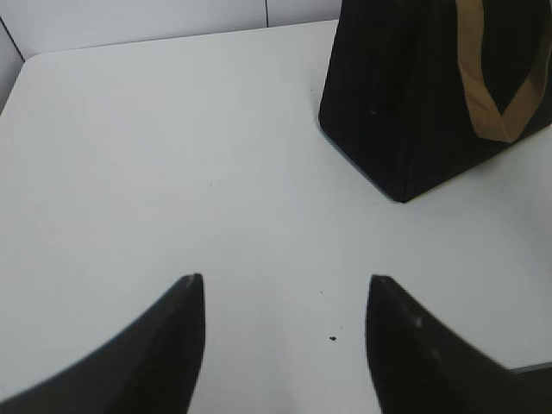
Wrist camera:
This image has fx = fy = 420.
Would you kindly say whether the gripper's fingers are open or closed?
Open
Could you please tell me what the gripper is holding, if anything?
Nothing
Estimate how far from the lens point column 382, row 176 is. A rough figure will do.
0.43 meters
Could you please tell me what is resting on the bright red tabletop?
The tabletop is actually white, and a black bag-like object with a tan strap is resting on it.
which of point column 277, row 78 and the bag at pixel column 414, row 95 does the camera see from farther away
point column 277, row 78
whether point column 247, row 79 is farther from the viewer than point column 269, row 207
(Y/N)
Y
